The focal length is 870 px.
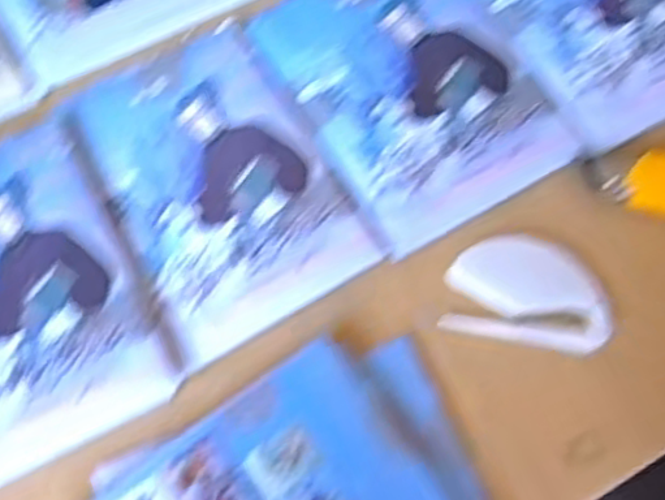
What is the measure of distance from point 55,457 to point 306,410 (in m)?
0.104

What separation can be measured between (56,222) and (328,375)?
0.456 ft

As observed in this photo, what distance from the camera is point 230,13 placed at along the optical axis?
1.451 ft

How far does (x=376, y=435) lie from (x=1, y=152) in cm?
21.3

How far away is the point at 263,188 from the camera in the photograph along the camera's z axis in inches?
15.76

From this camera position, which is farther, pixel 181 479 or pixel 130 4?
pixel 130 4

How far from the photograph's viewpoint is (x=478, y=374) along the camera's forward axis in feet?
1.258

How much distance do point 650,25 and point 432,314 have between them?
0.610 feet

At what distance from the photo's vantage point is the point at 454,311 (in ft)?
1.284

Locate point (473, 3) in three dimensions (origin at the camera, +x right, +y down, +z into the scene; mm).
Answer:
(72, -126, 436)

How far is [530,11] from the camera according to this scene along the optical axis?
436 mm

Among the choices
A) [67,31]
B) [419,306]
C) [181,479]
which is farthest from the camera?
[67,31]

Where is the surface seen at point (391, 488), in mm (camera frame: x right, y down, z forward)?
(23, 96, 359)

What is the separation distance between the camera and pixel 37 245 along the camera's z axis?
0.382 metres

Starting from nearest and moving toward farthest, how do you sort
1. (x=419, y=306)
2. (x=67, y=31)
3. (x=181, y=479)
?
(x=181, y=479)
(x=419, y=306)
(x=67, y=31)

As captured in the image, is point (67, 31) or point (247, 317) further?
point (67, 31)

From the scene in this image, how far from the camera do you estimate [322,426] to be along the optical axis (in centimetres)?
36.4

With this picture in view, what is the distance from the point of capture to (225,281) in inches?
15.14

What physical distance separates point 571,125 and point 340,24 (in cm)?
12.4

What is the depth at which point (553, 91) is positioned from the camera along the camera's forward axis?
0.421m

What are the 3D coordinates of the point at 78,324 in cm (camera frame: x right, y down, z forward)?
(-10.8, 3.2, 37.0)

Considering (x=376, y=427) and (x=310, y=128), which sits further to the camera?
(x=310, y=128)

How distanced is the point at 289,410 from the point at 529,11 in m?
0.234
